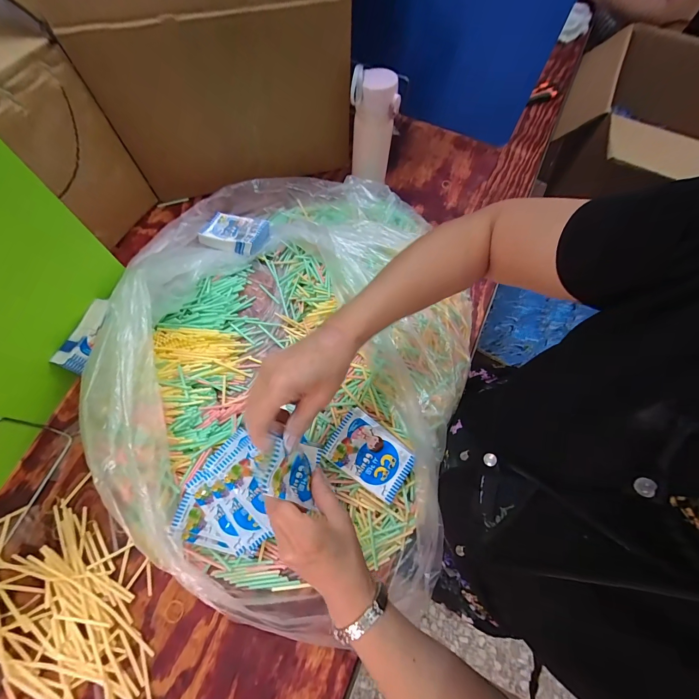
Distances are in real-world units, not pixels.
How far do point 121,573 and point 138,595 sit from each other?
1.38 inches

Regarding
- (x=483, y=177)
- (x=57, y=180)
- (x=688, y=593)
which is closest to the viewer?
(x=688, y=593)

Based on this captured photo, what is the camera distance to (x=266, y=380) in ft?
0.911

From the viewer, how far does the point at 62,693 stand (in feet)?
1.183

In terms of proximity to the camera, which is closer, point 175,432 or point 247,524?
point 247,524

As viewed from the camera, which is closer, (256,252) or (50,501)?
(50,501)

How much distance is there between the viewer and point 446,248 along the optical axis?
0.333 metres

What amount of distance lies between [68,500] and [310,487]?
350 mm

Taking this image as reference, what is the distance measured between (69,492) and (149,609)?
0.607 ft

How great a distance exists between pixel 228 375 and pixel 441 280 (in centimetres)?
34.1

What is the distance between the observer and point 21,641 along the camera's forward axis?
1.221ft

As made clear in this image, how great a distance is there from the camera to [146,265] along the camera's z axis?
0.438 m

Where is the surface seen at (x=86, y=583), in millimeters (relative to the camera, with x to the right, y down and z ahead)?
(-314, 279, 393)

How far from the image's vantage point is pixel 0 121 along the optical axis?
0.402 meters

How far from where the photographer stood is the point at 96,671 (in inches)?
14.45

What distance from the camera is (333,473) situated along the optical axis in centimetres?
43.3

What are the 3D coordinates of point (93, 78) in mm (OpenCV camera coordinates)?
(-363, -383, 466)

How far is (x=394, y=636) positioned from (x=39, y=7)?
789 mm

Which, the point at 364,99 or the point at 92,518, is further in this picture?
the point at 364,99

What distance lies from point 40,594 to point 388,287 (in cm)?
54.5

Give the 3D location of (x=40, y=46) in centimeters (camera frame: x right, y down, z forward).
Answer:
(-39.1, -38.3, 41.7)

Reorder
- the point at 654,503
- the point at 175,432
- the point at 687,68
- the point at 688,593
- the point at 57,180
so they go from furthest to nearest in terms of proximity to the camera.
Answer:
the point at 687,68 > the point at 57,180 > the point at 175,432 > the point at 654,503 > the point at 688,593

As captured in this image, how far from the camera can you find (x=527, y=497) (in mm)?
243
